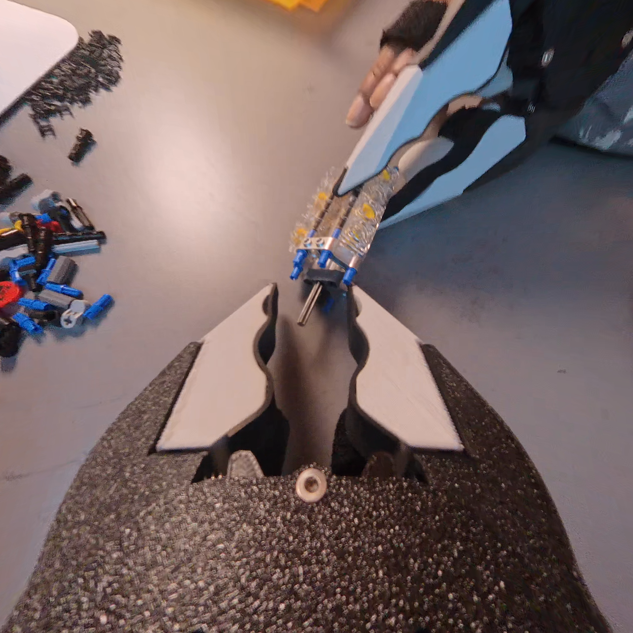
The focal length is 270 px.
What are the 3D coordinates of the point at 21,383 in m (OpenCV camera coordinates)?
(-0.148, 0.034, 0.134)

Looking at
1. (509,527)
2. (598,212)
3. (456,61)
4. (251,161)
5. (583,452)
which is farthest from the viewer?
(598,212)

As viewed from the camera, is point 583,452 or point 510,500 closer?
point 510,500

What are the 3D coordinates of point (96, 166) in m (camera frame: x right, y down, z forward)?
(-0.150, -0.102, 0.181)

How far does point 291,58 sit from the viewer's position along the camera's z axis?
0.244 meters

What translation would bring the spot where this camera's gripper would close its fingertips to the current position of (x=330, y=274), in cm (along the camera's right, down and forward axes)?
(0.8, -0.8, -0.9)

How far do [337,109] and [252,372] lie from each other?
24.7 cm

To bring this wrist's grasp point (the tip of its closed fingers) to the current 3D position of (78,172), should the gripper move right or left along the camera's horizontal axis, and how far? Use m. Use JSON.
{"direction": "left", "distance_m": 0.159}

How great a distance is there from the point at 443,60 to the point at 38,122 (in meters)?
0.259

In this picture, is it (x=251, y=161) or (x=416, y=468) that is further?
(x=251, y=161)

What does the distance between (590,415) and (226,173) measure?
286 mm

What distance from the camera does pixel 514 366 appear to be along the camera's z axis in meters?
0.168

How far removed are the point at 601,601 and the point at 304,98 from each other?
1.224ft

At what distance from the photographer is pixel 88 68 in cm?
20.5

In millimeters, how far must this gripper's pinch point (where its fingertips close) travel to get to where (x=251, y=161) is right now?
122

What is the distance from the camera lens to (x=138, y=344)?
14.7cm

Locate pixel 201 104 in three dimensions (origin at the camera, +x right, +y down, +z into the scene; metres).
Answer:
(-0.091, -0.169, 0.211)

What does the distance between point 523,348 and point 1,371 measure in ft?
0.973

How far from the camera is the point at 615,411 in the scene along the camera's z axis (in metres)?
0.165

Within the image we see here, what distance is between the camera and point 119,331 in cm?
14.8

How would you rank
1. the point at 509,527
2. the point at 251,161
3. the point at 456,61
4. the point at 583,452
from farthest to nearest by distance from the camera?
the point at 251,161
the point at 583,452
the point at 456,61
the point at 509,527

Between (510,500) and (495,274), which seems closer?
(510,500)

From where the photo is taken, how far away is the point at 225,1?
0.851 ft

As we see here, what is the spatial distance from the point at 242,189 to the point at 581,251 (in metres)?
0.262

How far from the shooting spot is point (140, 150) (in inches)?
7.47

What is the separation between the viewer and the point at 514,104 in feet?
0.487

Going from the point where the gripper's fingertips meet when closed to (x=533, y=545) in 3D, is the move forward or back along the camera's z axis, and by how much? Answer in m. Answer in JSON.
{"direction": "back", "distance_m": 0.105}
